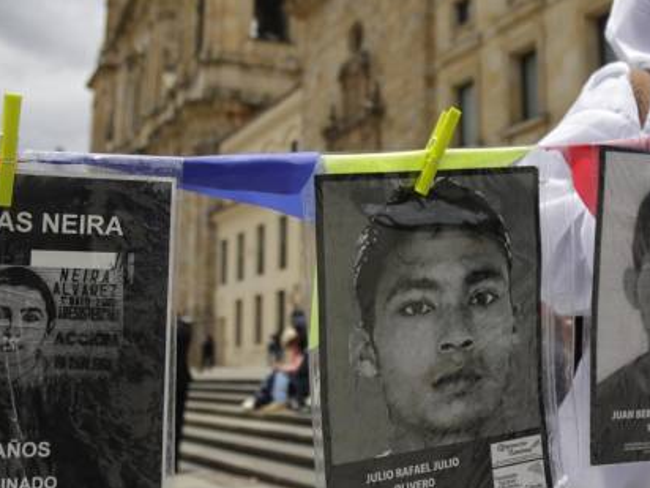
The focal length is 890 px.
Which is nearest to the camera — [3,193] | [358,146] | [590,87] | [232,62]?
[3,193]

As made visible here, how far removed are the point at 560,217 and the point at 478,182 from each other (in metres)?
0.25

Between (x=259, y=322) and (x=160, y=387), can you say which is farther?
(x=259, y=322)

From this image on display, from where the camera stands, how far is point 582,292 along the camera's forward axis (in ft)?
6.85

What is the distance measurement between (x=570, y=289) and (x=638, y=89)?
0.66 metres

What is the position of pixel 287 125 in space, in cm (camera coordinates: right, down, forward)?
(-139, -450, 3370)

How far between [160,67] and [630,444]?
185ft

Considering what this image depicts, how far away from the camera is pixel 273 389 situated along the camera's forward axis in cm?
1451

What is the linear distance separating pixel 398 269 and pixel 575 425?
1.94 ft

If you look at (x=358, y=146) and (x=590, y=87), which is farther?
(x=358, y=146)

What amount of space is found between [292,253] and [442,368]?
30.7 meters

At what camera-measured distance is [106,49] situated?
68355mm

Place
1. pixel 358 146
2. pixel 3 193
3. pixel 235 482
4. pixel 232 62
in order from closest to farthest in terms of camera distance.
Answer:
1. pixel 3 193
2. pixel 235 482
3. pixel 358 146
4. pixel 232 62

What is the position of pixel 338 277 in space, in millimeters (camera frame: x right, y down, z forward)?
(30, 70, 1932)

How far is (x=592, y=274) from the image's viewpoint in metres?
2.04

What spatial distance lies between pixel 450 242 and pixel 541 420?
46cm

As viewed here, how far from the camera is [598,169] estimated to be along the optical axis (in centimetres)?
201

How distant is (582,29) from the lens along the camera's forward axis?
17842 millimetres

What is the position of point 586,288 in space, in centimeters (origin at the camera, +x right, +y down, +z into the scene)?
(62, 11, 208)

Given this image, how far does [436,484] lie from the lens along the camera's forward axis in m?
1.96

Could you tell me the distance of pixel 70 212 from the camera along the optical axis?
193cm

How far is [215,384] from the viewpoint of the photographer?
803 inches

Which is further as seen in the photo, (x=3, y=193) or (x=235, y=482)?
(x=235, y=482)
